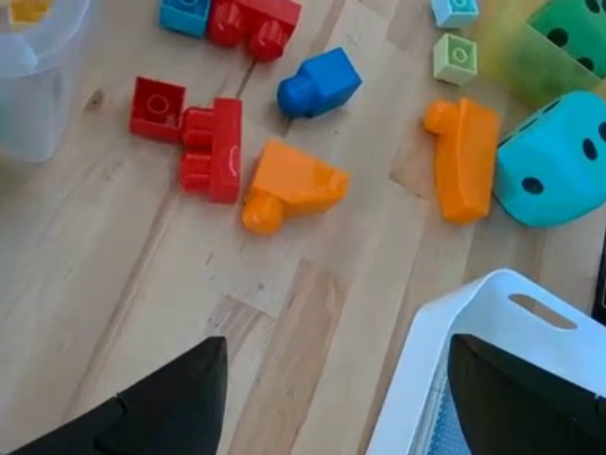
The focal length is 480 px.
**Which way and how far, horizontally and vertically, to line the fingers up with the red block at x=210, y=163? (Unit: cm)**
left 6.7 cm, then up 1.5 cm

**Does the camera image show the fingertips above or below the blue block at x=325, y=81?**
below

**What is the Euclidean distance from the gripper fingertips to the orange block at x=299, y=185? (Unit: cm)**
22.7 cm

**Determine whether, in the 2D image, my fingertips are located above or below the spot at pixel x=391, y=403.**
above

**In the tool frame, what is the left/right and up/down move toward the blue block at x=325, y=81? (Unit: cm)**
right 0.9 cm, then up 6.6 cm

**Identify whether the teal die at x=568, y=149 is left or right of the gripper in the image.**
right

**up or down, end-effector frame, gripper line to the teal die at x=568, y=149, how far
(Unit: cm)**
up 1.9 cm

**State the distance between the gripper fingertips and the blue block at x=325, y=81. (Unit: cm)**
28.4 cm

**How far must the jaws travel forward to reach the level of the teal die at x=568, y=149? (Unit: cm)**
26.5 cm

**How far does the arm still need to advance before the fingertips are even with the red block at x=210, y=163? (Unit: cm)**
21.8 cm

